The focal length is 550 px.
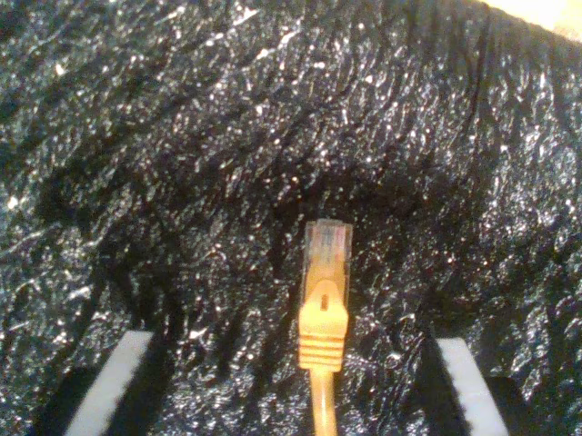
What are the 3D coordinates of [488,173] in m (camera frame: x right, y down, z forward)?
(0.046, -0.010, 0.135)

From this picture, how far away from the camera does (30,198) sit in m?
0.127

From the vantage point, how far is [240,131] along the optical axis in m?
0.126

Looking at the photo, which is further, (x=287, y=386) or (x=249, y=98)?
(x=287, y=386)

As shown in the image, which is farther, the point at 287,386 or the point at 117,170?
the point at 287,386

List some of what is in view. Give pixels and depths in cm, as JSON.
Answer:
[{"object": "black mat", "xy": [183, 136], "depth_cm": 12.6}]

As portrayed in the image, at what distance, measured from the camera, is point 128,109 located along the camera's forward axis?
123 mm

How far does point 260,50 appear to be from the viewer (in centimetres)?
12.2

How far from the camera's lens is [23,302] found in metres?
0.135

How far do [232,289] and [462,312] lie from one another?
0.196ft

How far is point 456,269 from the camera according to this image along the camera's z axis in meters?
0.140

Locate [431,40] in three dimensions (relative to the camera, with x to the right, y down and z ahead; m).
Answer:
(0.030, -0.040, 0.127)

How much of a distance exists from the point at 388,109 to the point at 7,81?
3.30 inches

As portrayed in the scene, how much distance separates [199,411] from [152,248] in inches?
1.85

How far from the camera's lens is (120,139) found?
0.409 ft

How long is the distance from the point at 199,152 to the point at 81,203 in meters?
0.030

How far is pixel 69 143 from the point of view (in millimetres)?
125
